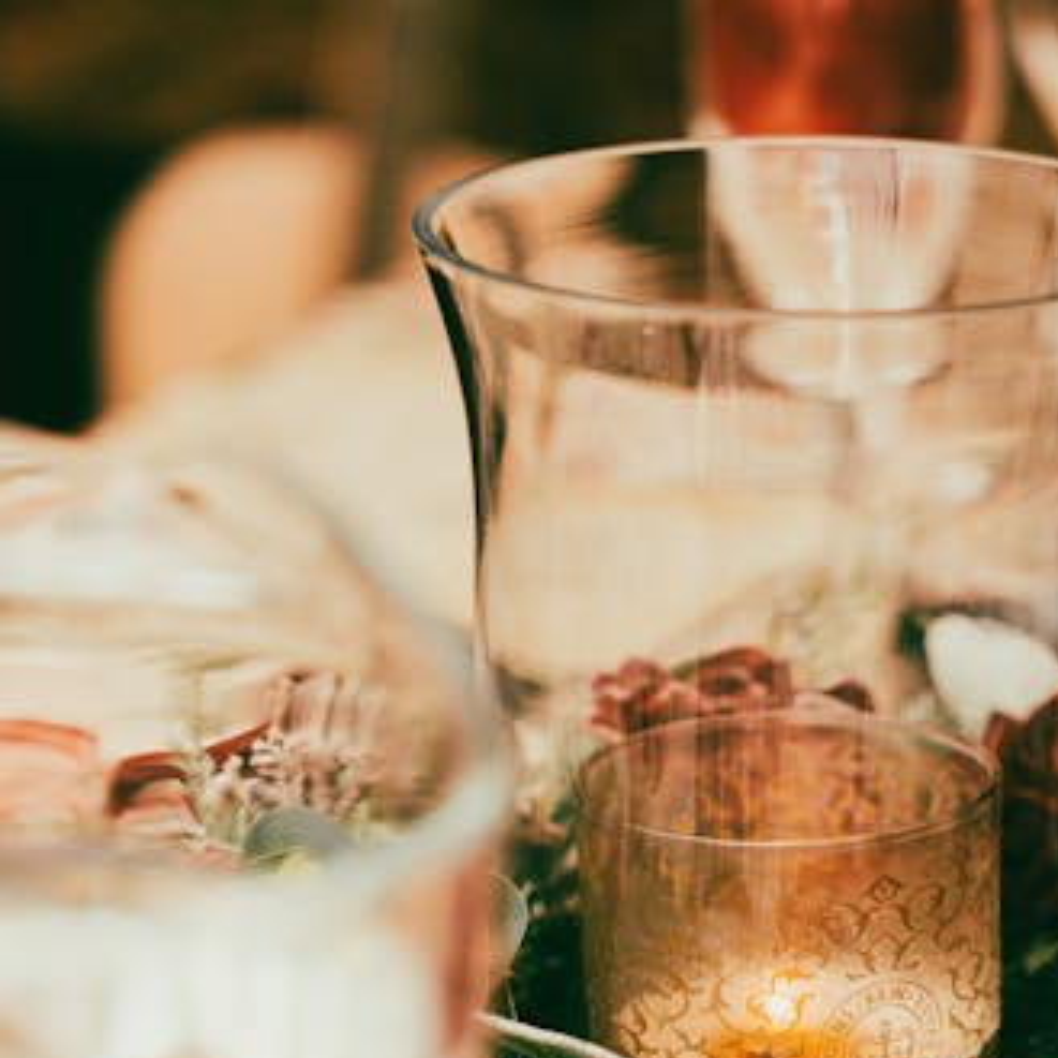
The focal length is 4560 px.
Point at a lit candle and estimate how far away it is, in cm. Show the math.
Position in the image: (792, 905)
Edge pixels: (583, 889), (998, 921)
Size in the image = √((998 − 583)² + (921 − 889)²) = 416 px
Physical size ≈ 7.3 cm
Depth = focal length × physical size / size in the image = 4560 × 7.3 / 416 = 80.0 cm
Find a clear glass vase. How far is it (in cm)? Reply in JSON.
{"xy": [802, 435], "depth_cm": 80.8}
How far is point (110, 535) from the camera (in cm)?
66.0
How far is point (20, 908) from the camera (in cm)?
54.3
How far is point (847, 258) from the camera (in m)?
0.89
